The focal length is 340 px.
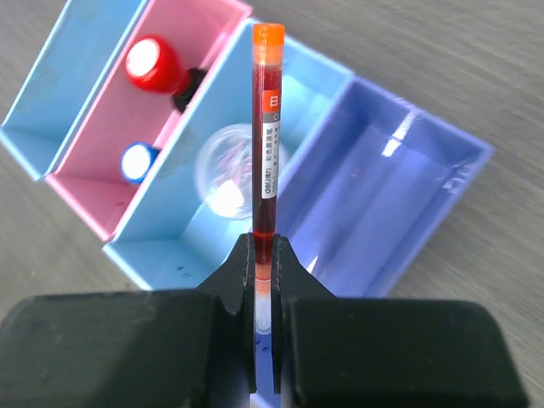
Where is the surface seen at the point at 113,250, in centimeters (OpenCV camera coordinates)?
(-9.9, 2.9, 20.9)

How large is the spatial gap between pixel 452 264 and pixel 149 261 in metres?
0.196

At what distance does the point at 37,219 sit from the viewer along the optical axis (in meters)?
0.344

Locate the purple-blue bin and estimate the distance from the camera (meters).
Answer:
(382, 195), 0.228 meters

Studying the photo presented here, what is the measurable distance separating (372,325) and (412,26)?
25.7 centimetres

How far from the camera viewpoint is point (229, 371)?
0.062m

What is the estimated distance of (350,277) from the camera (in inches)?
9.06

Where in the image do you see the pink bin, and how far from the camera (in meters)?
(210,24), 0.268 meters

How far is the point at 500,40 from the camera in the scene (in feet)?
0.697

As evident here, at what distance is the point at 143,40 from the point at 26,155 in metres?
0.126

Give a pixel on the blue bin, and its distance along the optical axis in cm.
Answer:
(168,242), 26.2 cm

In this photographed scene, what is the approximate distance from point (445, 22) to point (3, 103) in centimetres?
44.8

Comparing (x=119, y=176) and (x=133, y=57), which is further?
(x=119, y=176)

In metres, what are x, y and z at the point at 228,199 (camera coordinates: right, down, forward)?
(-0.028, -0.003, 0.217)

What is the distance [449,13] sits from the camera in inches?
8.84

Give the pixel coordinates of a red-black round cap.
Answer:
(154, 64)

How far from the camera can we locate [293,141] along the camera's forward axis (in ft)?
0.829

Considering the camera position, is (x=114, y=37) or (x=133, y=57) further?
(x=114, y=37)

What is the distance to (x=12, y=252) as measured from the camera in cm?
35.3

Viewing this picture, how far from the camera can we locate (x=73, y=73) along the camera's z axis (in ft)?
0.923

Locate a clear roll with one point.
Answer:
(229,170)

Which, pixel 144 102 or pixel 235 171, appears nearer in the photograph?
pixel 235 171
